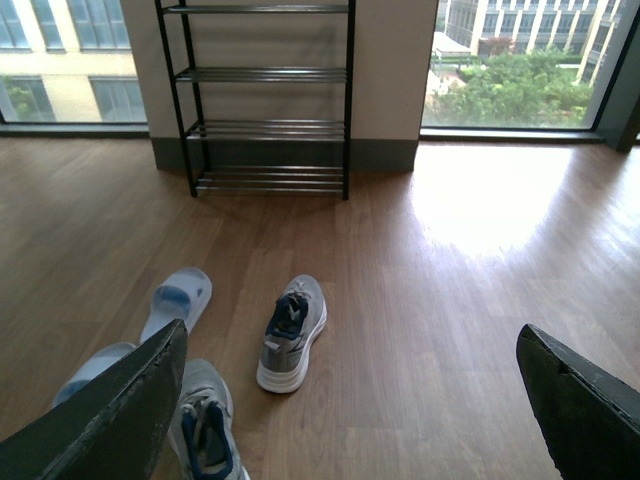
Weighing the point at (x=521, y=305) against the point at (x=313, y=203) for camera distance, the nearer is the point at (x=521, y=305).
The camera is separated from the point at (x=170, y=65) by 1.096 m.
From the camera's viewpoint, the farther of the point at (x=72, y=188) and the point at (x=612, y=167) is the point at (x=612, y=167).
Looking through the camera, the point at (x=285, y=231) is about 1.085 m away.
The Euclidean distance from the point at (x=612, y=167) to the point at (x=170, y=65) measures 1.612 m.
